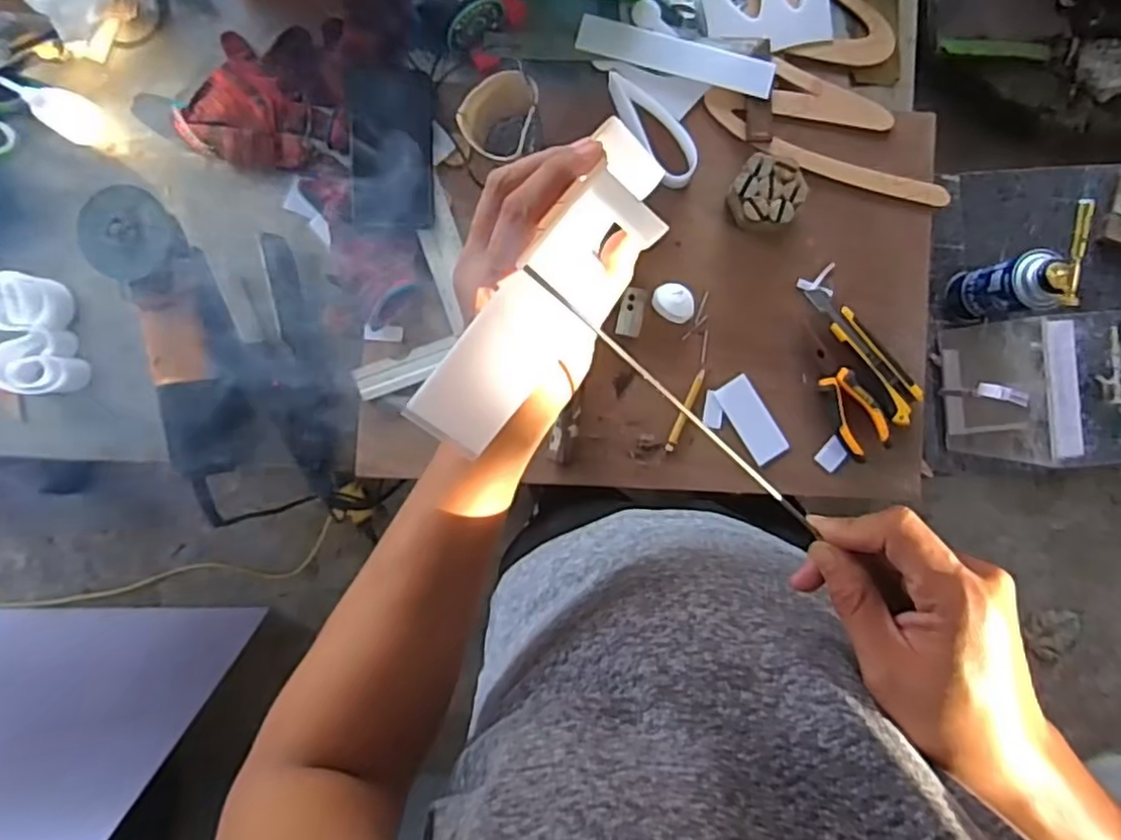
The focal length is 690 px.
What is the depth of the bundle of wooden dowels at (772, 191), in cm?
71.5
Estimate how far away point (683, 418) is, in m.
0.731
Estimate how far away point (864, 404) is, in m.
0.724
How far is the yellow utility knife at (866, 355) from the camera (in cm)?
73.2
